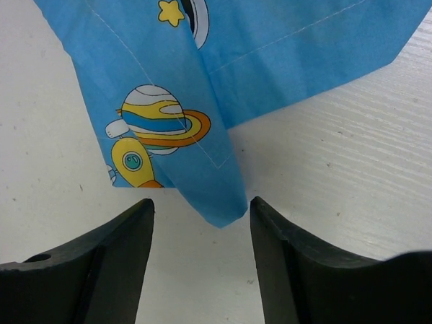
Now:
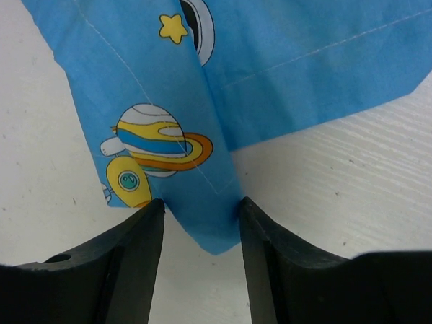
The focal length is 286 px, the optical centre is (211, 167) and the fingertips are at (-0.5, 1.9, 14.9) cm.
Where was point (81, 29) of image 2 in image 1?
[88, 19]
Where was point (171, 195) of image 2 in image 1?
[173, 171]
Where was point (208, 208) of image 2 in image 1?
[207, 183]
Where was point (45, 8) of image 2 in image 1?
[53, 1]
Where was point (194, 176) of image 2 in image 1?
[194, 151]
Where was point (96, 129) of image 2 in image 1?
[101, 113]
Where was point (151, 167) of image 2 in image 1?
[153, 146]
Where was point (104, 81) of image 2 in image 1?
[109, 67]
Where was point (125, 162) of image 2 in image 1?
[128, 143]
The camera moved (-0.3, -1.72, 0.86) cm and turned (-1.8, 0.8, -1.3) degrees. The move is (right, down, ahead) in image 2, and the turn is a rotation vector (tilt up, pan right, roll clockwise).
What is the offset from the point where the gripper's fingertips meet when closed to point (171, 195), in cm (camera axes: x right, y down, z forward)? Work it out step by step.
Same point in image 1: (173, 171)
Lens distortion: small
Corrected for the turn = (173, 171) rotated by (1.8, -0.8, 1.3) degrees = (169, 161)
Shift in y = 161 - 195 = -34 px
Pixels from centre = 161 - 167 = -6 px
Depth = (focal length · move down - pixels from centre · move ahead) / shift = (286 · (-1.72) - (-6) · 0.86) / (-34) = (-491.92 - (-5.16)) / (-34) = -486.76 / (-34) = 14.3 cm
Right of the camera = (x - centre x) · depth / focal length = (171 - 211) · 14.3 / 286 = -2.0 cm
Down from the camera = (y - centre y) · depth / focal length = (195 - 167) · 14.3 / 286 = 1.4 cm
Offset = (right, down, depth) - fingertips = (-2.0, 1.4, 14.3) - (-0.5, 1.9, 14.9) = (-1.5, -0.5, -0.6) cm
Between the fingers? yes
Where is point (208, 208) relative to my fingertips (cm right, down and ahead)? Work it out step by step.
Same point in image 1: (207, 183)
Lens distortion: small
Corrected for the turn = (207, 183) rotated by (1.8, -0.8, 1.3) degrees = (203, 174)
Shift in y = 174 - 208 = -34 px
Pixels from centre = 174 - 167 = 7 px
Depth = (focal length · move down - pixels from centre · move ahead) / shift = (286 · (-1.72) - 7 · 0.86) / (-34) = (-491.92 - 6.02) / (-34) = -497.94 / (-34) = 14.6 cm
Right of the camera = (x - centre x) · depth / focal length = (208 - 211) · 14.6 / 286 = -0.2 cm
Down from the camera = (y - centre y) · depth / focal length = (208 - 167) · 14.6 / 286 = 2.1 cm
Offset = (right, down, depth) - fingertips = (-0.2, 2.1, 14.6) - (-0.5, 1.9, 14.9) = (0.3, 0.2, -0.3) cm
Between the fingers? yes
